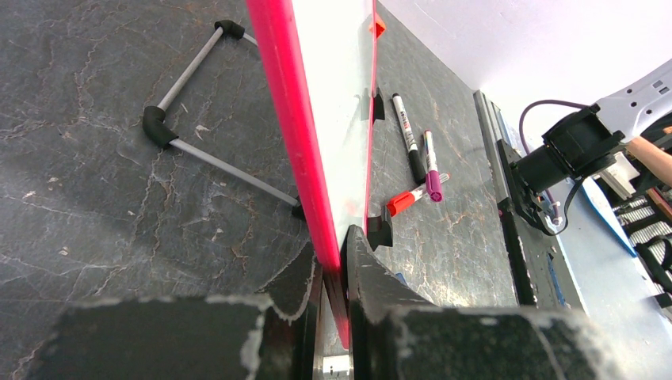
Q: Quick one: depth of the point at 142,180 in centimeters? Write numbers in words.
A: Seventeen centimetres.
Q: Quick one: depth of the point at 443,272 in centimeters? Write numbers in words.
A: Thirty centimetres.
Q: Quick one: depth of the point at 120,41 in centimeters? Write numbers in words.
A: Twenty-one centimetres.
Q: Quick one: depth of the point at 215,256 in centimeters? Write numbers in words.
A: Eighteen centimetres.
